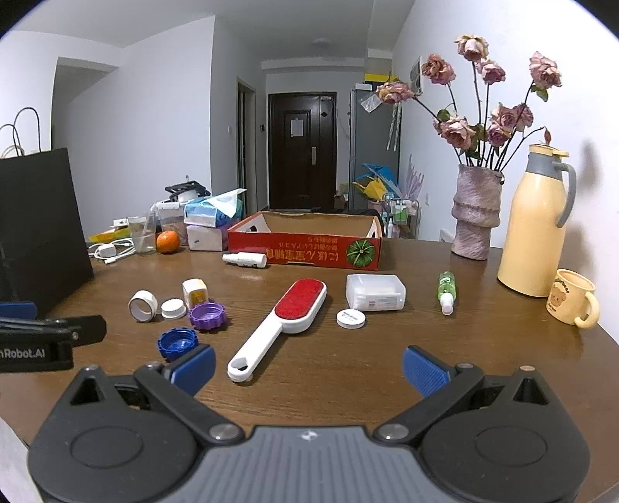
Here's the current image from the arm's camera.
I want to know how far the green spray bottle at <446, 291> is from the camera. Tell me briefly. Roughly 44.7 centimeters from the viewpoint.
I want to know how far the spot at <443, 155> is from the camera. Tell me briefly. Roughly 153.7 centimeters from the viewpoint.
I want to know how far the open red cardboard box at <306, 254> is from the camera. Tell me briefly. Roughly 59.4 centimeters from the viewpoint.
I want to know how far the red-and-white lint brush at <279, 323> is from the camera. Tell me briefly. Roughly 37.0 centimeters from the viewpoint.
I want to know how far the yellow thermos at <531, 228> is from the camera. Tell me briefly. Roughly 43.9 centimeters from the viewpoint.
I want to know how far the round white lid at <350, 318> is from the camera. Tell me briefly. Roughly 40.2 centimeters from the viewpoint.
